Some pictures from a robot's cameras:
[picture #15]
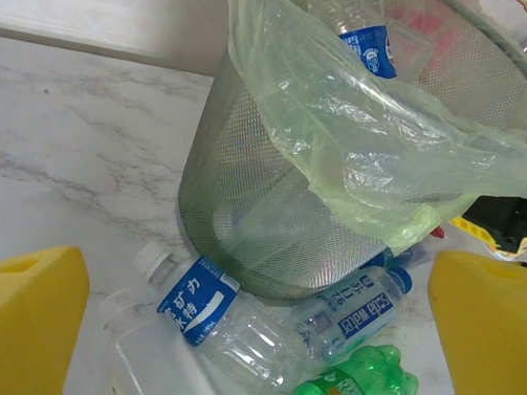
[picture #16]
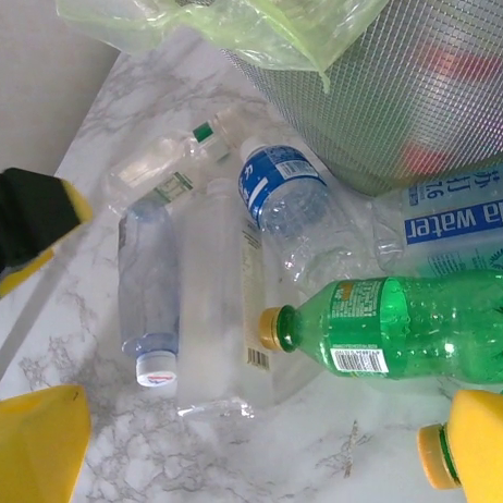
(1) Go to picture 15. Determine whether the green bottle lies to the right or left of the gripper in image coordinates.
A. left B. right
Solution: B. right
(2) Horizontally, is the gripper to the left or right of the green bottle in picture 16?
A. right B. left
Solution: B. left
